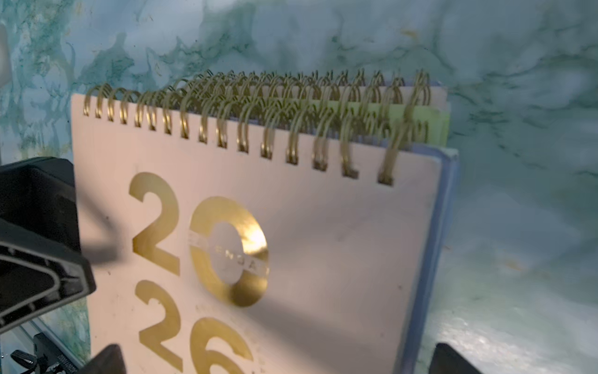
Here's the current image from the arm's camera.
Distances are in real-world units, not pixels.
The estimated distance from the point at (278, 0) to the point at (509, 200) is 5.9 in.
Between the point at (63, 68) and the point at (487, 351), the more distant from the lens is the point at (63, 68).
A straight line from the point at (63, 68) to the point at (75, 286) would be 11.6 in long.
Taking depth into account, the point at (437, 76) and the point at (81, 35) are 12.9 in apart.
